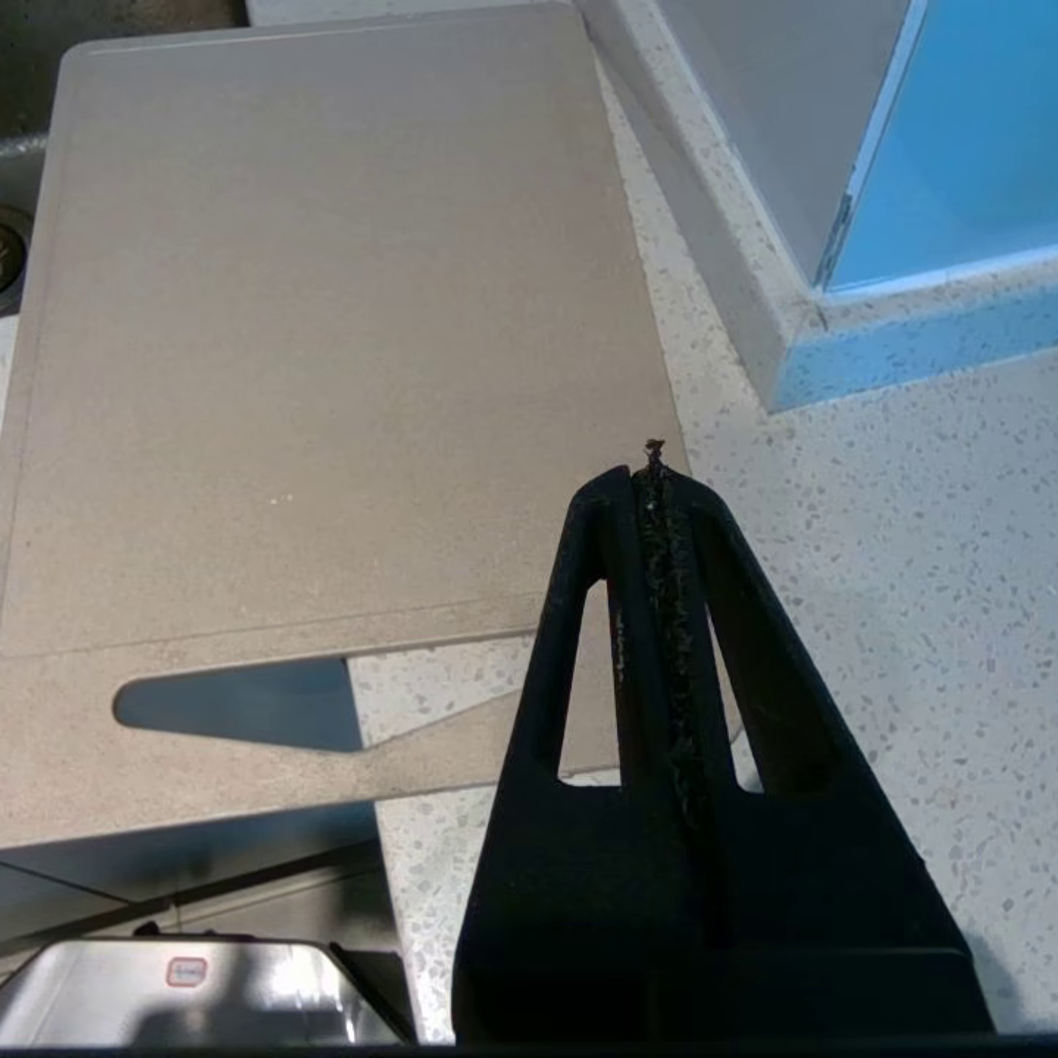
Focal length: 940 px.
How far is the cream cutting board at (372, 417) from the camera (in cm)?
35.0
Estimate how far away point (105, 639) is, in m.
0.309
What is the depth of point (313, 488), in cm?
33.3
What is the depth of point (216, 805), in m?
0.284
